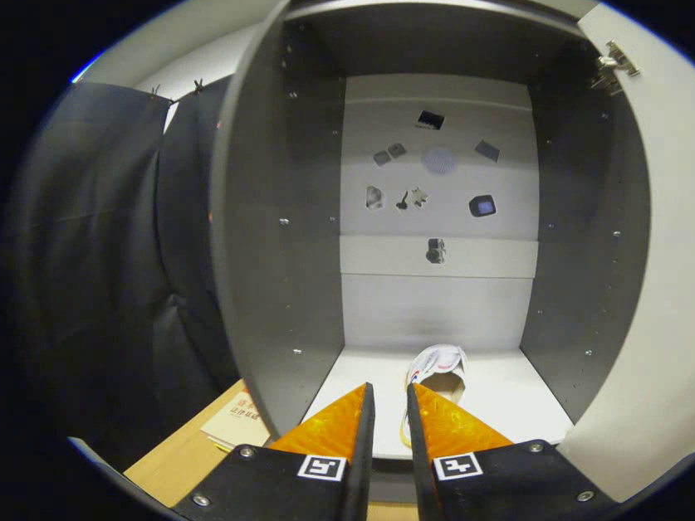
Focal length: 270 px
Is the separation between the shoe cabinet near (277, 238) and the camera under 600 mm? (yes/no)
yes
Estimate the true distance between the spot at (428, 137) and the paper booklet near (236, 425). Answer in millimeters.
750
what is distance of the paper booklet near (236, 425) to the camera
Answer in millimeters.
444
